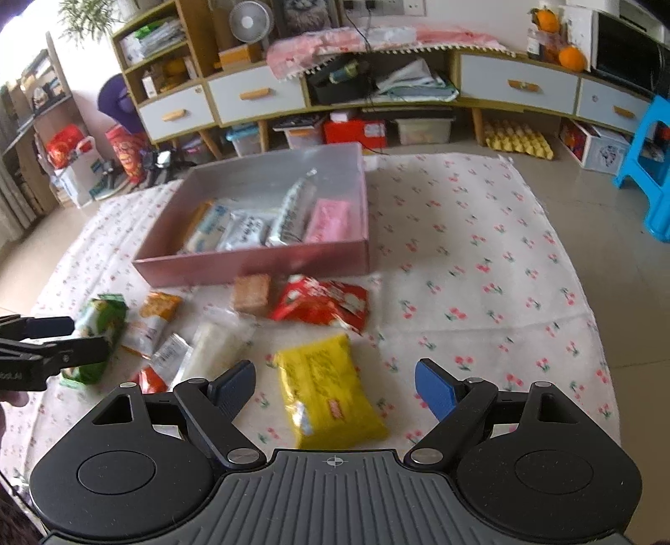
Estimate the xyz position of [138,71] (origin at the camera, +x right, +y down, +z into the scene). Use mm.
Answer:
(-853, -941, 896)

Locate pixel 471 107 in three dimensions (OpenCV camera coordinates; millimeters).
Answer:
(478, -642, 897)

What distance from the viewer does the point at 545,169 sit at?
0.906 metres

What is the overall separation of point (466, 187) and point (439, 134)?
2.799 feet

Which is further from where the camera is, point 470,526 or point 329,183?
point 329,183

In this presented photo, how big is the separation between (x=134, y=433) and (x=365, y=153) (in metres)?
1.146

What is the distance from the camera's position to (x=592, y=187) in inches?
32.42

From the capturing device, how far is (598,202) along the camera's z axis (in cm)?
77.4

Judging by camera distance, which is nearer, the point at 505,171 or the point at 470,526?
the point at 470,526

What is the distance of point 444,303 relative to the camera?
255mm

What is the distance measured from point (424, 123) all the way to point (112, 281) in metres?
1.090

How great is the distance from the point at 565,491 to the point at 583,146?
4.549 feet

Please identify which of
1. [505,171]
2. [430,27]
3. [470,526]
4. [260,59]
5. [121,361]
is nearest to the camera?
[470,526]

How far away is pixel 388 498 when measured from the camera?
0.147ft

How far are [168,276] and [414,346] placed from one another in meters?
0.255

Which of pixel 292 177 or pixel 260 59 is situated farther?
pixel 260 59

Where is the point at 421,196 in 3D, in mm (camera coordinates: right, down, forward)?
(102, -111, 356)

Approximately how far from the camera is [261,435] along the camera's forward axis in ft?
0.675

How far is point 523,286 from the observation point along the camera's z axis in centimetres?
24.6

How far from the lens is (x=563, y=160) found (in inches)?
36.79

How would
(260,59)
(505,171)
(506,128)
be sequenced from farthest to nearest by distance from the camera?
1. (506,128)
2. (260,59)
3. (505,171)

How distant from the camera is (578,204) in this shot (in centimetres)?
78.1

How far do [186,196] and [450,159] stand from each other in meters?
0.377
